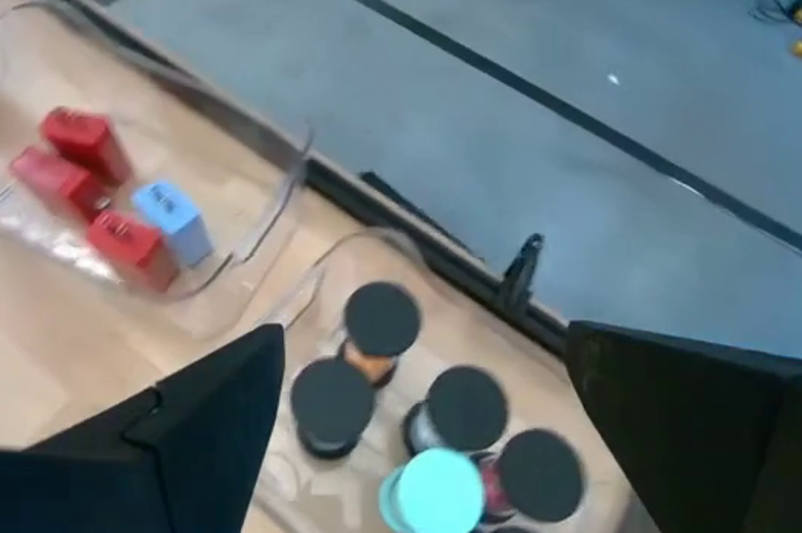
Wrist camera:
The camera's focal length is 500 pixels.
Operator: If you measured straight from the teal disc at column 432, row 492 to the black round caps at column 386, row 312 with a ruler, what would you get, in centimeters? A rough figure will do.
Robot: Roughly 10 cm in a straight line.
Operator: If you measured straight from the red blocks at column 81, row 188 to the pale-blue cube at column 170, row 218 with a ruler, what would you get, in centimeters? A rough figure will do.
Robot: Roughly 8 cm in a straight line.
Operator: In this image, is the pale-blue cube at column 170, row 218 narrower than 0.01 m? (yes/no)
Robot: no
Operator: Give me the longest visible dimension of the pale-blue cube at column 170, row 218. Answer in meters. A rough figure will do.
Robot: I'd put the pale-blue cube at column 170, row 218 at 0.07 m.
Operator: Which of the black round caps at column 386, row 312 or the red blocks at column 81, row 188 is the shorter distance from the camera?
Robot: The black round caps, I think.
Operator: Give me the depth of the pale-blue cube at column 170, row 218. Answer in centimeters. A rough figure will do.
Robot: 35 cm from the camera.
